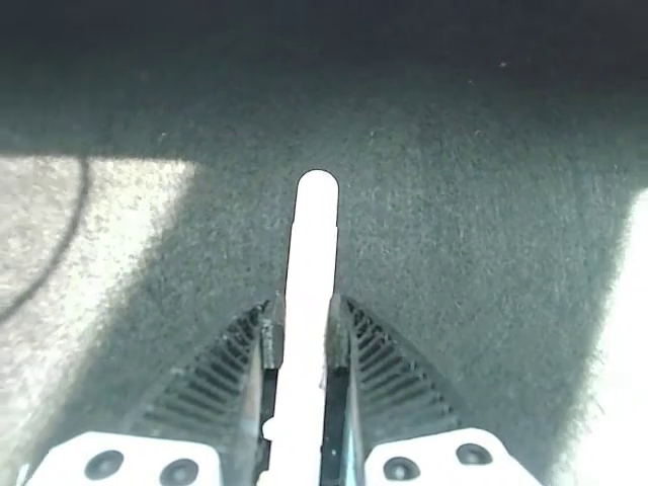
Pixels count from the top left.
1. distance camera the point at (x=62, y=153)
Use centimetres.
Estimated at 16.6 centimetres.
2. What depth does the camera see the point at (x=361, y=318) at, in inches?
About 4.9 inches.
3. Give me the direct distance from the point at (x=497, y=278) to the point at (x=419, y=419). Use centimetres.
Around 8.4 centimetres, point to point.
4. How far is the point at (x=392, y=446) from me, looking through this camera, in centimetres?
It's about 7.9 centimetres away.
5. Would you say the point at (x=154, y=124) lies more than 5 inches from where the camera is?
Yes.
